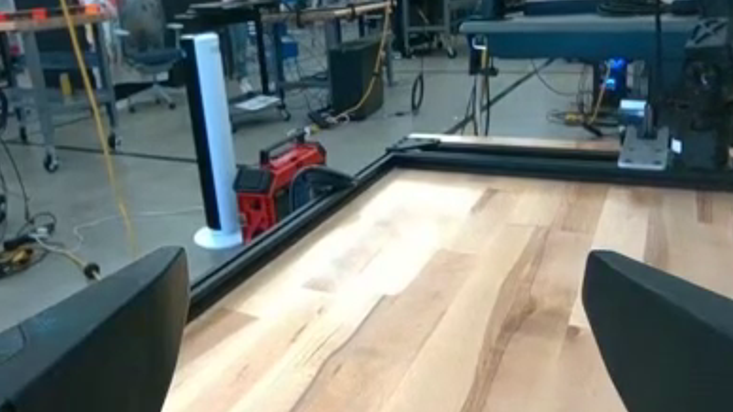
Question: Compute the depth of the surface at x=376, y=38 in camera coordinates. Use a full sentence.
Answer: By my estimate, the surface at x=376, y=38 is 4.08m from the camera.

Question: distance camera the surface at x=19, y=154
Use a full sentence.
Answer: By my estimate, the surface at x=19, y=154 is 3.91m from the camera.

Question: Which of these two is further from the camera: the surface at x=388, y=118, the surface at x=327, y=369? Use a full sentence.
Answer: Checking the surface at x=388, y=118 against the surface at x=327, y=369, the farther from the camera turns out to be the surface at x=388, y=118.

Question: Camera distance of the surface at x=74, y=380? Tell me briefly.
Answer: The surface at x=74, y=380 is at a depth of 0.07m.

